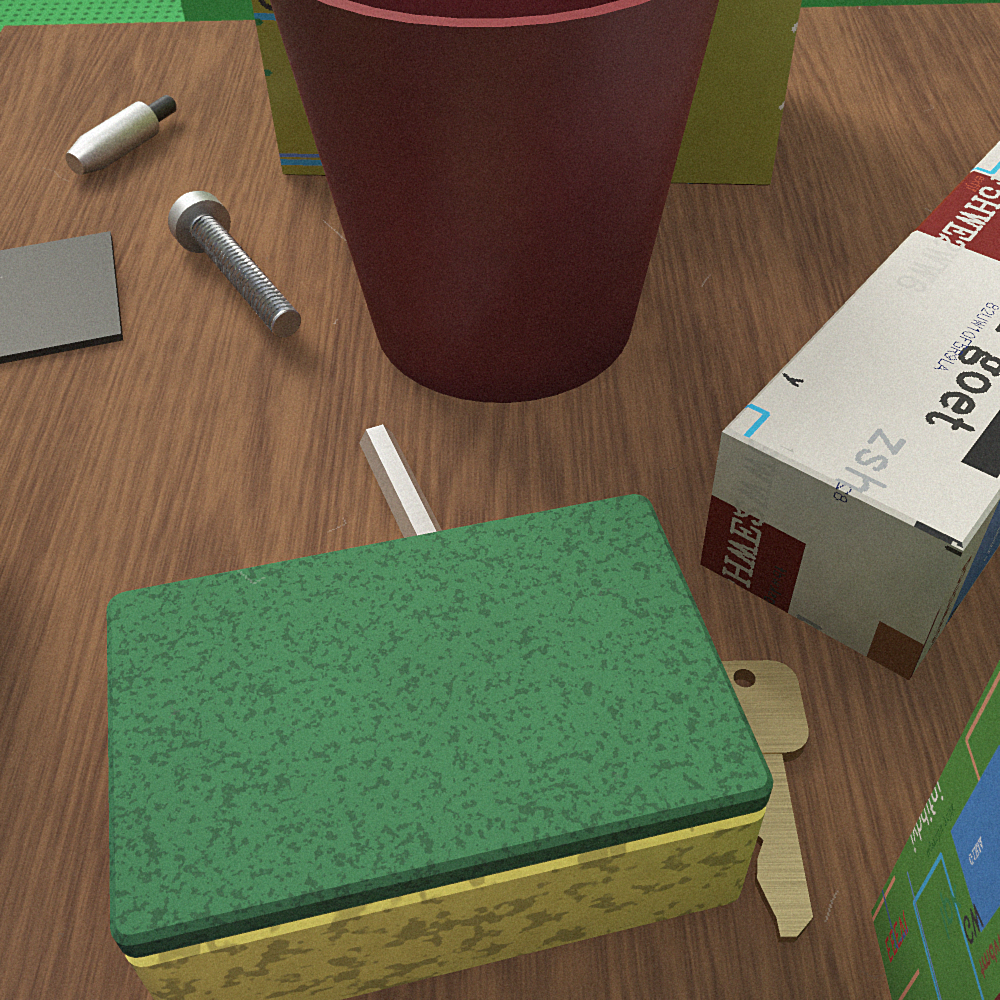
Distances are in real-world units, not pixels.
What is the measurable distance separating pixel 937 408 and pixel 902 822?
0.072 meters

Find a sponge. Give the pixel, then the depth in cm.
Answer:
(420, 758), 16.4 cm

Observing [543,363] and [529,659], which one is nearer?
[529,659]

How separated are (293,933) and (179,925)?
0.051 feet

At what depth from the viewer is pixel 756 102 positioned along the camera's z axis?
1.009 feet

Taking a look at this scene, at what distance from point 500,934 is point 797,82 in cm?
28.9

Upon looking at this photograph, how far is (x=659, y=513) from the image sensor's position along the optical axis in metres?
0.244

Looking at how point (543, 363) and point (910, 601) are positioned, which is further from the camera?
point (543, 363)

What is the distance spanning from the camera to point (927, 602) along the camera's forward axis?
199mm

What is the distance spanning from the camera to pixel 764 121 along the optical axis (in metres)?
0.311

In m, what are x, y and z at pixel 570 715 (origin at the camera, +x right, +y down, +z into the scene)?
(0.010, 0.031, 0.168)

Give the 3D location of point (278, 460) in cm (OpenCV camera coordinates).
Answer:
(-4.9, -0.9, 25.7)

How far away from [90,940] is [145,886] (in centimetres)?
4.3

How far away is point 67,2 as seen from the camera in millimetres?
2281

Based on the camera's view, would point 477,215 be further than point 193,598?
Yes

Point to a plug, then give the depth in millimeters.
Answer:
(118, 135), 336 millimeters

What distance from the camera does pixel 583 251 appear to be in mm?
235

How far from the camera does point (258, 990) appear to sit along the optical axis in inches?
6.57

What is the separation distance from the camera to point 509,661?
0.175 meters
